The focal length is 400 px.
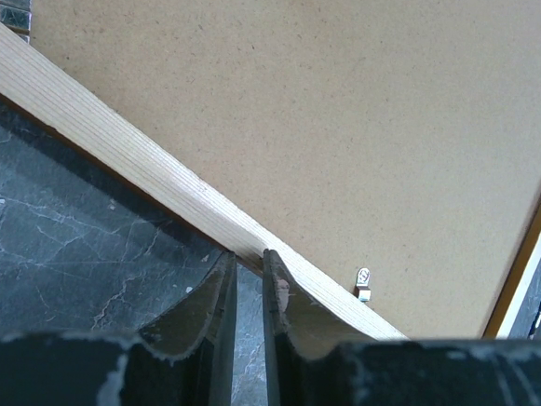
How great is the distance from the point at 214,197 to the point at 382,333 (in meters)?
0.116

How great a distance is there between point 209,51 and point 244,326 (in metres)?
0.111

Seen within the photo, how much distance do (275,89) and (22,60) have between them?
87mm

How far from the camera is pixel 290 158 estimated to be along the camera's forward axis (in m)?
0.166

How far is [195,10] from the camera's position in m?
0.136

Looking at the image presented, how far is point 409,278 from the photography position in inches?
8.63

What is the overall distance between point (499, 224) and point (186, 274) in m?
0.213

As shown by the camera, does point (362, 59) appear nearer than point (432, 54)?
Yes

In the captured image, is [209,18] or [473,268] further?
[473,268]

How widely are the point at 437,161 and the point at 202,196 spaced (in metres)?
0.144

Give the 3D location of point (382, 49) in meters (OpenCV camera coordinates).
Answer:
(0.051, -0.070, 0.187)

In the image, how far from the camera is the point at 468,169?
239 mm

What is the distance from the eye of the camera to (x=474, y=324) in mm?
263

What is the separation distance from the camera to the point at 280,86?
159 millimetres

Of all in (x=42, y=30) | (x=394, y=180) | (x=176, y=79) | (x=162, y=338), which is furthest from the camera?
(x=394, y=180)

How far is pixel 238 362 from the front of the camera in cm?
17.2

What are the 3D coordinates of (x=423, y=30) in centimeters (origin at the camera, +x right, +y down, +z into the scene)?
(7.5, -8.5, 20.2)

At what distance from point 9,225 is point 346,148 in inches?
5.29

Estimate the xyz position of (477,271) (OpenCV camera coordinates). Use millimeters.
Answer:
(130, 43, 257)

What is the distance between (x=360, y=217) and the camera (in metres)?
0.193

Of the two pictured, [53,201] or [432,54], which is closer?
[53,201]

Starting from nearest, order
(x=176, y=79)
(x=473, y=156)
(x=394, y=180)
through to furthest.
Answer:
1. (x=176, y=79)
2. (x=394, y=180)
3. (x=473, y=156)

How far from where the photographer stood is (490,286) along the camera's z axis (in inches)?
10.59
